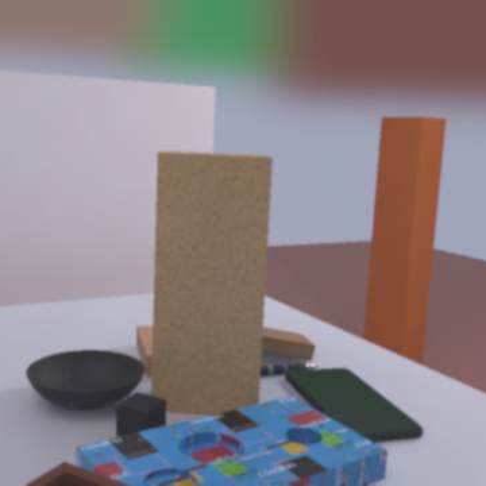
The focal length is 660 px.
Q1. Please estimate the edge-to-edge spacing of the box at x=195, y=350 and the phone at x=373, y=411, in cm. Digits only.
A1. 4.6

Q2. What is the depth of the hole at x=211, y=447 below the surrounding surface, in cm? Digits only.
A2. 1.0

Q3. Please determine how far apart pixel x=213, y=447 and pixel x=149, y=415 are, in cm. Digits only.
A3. 6.1

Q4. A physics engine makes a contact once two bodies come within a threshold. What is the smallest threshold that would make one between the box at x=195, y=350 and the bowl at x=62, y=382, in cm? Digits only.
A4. 0.9

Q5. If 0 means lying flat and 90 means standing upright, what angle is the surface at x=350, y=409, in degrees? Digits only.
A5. 0

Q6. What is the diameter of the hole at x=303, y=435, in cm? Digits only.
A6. 3.0

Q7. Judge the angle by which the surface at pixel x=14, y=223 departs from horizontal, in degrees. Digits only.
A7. 90

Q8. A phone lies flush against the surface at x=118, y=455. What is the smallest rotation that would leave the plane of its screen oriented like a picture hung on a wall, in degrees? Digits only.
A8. 90

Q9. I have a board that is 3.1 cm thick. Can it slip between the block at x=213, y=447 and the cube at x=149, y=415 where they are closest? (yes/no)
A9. No

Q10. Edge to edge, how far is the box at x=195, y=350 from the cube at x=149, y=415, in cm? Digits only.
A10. 2.7

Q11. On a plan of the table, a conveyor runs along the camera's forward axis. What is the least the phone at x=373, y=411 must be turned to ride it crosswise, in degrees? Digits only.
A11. 72

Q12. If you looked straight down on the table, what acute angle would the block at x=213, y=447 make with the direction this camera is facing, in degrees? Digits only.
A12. 54

